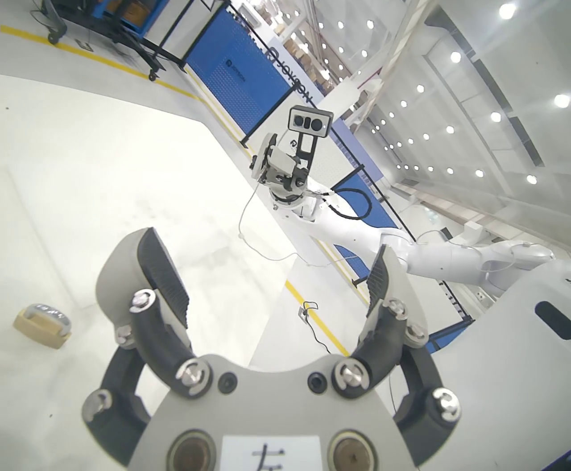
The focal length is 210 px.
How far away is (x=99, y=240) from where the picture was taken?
27.9 centimetres

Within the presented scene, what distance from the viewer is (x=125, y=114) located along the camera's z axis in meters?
0.447

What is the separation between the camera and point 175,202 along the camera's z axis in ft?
1.429

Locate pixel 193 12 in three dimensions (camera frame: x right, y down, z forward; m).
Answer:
(-1.068, -2.861, 2.506)

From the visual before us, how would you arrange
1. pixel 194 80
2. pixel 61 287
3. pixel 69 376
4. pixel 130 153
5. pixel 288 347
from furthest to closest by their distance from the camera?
pixel 194 80
pixel 288 347
pixel 130 153
pixel 61 287
pixel 69 376

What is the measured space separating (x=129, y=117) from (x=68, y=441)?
54.7cm

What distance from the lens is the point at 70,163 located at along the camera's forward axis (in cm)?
29.5

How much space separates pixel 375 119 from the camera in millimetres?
6108

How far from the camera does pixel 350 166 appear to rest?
2.971 meters

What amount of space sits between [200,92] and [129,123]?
11.566ft

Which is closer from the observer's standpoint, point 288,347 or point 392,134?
point 288,347

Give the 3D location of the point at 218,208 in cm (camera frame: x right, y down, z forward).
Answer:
(-15.0, -7.2, 54.9)

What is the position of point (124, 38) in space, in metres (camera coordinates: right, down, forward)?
(-1.476, -1.906, 1.868)

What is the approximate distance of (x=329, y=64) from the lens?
542.6 cm

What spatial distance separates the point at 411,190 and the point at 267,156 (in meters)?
7.282

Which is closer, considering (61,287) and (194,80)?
(61,287)

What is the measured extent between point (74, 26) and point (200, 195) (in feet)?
8.740

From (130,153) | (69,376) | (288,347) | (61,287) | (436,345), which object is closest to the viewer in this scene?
(69,376)

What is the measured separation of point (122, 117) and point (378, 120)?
7.254m

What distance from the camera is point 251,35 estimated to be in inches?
114.50

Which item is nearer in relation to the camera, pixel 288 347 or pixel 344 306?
pixel 288 347

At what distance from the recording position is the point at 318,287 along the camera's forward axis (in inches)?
100.75

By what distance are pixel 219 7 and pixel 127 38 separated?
155.2 cm
